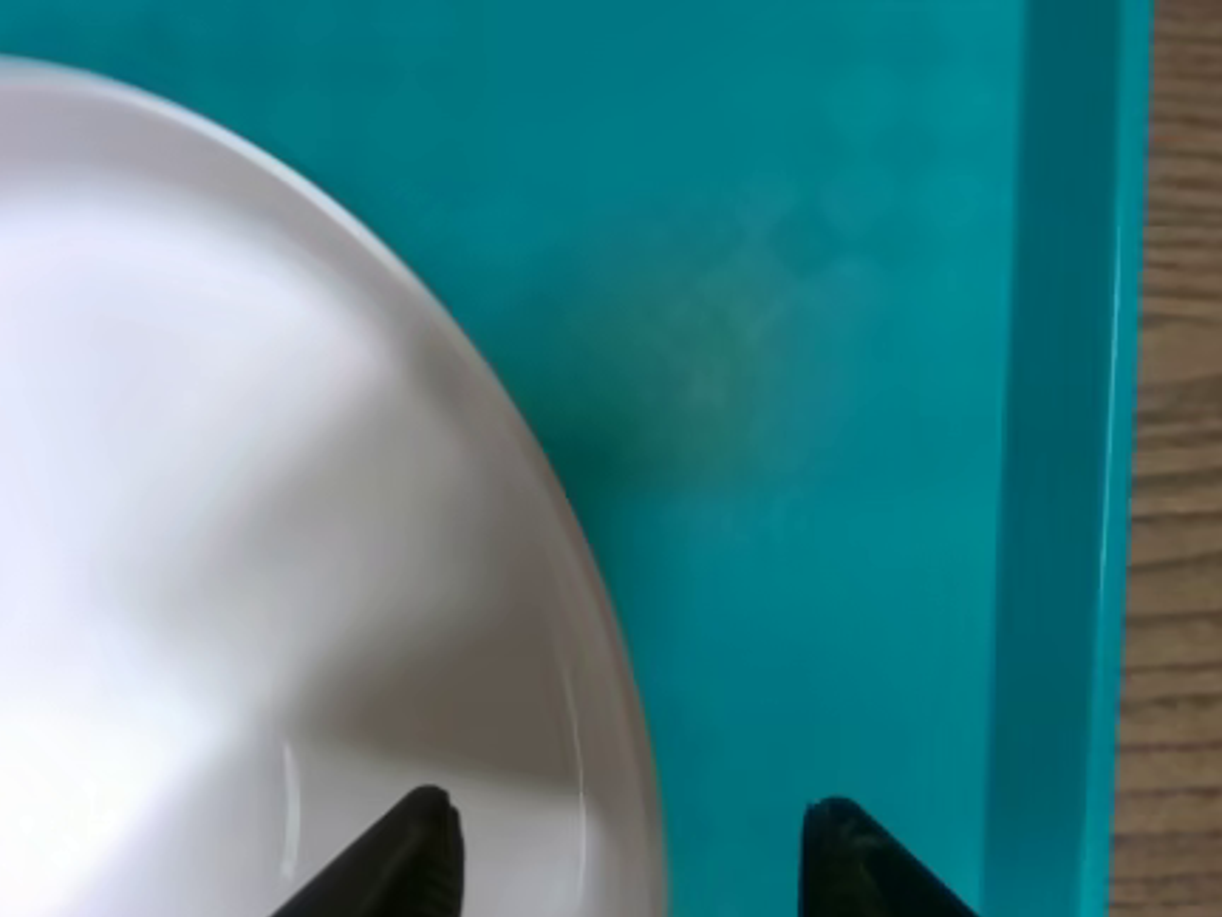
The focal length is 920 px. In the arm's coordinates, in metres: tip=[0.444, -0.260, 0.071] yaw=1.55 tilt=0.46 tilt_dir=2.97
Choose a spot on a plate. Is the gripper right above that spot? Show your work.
Plate: pixel (165, 590)
Where the gripper would land: (603, 701)
Gap right in the image: about -0.074 m
Gap up in the image: about 0.019 m
Image right, in the arm's axes = (cos(yaw), sin(yaw)) = (cos(1.55), sin(1.55)) = (0.021, 1.000)
Image up, in the arm's axes = (-sin(yaw), cos(yaw)) = (-1.000, 0.021)
Move = gap right * image right + gap up * image up = -0.074 * (0.021, 1.000) + 0.019 * (-1.000, 0.021) = (-0.021, -0.074) m
Target = tip + move = (0.444, -0.260) + (-0.021, -0.074) = (0.423, -0.334) m
Distance to move = sqrt((-0.021)^2 + (-0.074)^2) = 0.077 m
Lined up (within 0.02 m)? 0.077 >= 0.02, so no
